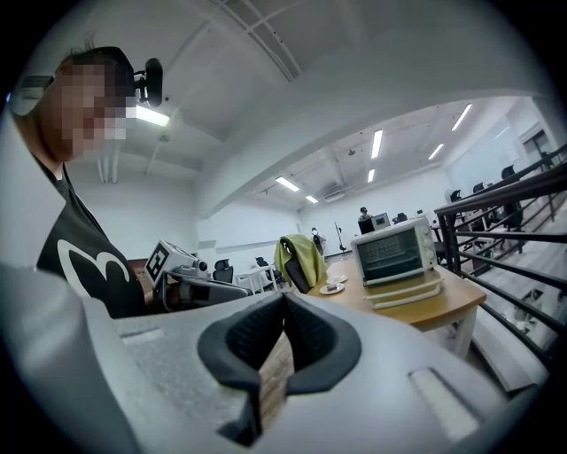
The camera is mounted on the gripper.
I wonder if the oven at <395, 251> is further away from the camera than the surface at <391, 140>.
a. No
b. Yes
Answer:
a
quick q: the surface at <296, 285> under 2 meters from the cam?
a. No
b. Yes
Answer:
b
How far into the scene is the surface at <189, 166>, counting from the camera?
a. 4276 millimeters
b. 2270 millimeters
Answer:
b
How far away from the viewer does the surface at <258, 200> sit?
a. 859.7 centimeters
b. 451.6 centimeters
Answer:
b
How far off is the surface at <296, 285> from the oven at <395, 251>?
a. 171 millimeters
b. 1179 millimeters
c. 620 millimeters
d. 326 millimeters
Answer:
c
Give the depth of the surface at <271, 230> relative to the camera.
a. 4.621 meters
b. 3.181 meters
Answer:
a
